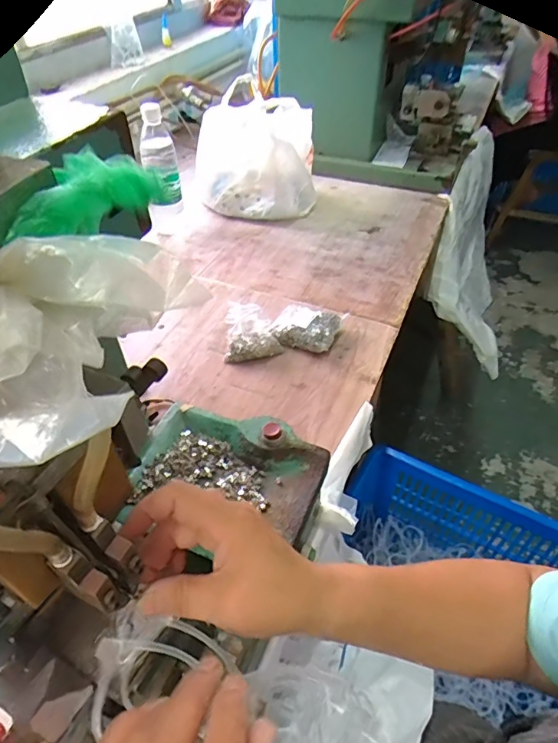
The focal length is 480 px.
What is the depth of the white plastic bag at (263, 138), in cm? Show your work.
Endpoints: (248, 73), (248, 220)
Actual span ≈ 28.1 cm
Apparent span = 220 − 73 = 147 px
Distance from the camera = focal length × actual span ÷ apparent span = 480 × 28.1 ÷ 147 = 91.8 cm
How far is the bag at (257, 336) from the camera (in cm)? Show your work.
Endpoints: (251, 303), (251, 361)
Actual span ≈ 8.2 cm
Apparent span = 361 − 303 = 58 px
Distance from the camera = focal length × actual span ÷ apparent span = 480 × 8.2 ÷ 58 = 67.9 cm
